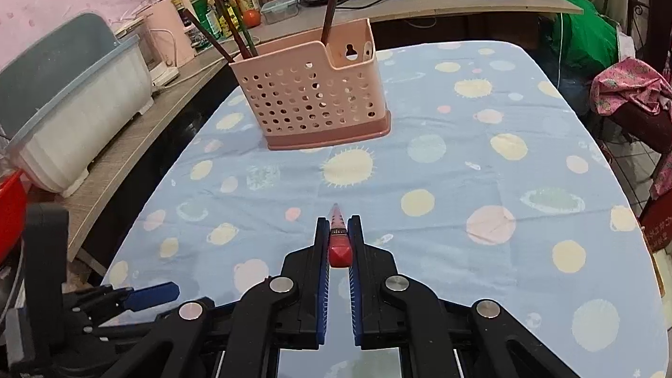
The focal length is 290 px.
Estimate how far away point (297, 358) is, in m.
0.200
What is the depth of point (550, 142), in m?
0.294
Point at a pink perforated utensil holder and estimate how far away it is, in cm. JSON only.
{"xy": [312, 94], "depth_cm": 36.1}
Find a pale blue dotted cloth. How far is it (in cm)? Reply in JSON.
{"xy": [488, 192], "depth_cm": 27.2}
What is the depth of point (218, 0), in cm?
34.0
